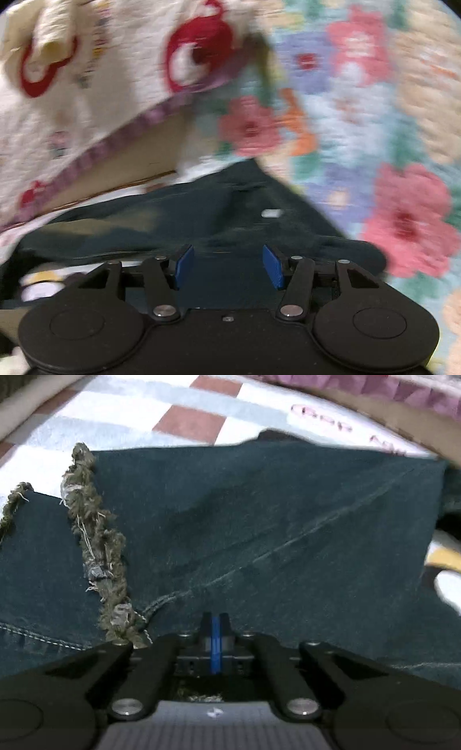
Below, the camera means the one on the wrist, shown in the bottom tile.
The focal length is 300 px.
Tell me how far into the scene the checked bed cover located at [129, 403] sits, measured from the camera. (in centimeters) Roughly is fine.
30 centimeters
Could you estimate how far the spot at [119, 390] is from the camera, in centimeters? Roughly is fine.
31 centimeters
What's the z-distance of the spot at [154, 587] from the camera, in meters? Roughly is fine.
0.18 meters
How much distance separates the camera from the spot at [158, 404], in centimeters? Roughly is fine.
31 centimeters
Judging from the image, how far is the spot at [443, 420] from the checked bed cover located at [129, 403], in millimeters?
515 millimeters
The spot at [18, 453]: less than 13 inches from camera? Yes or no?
yes
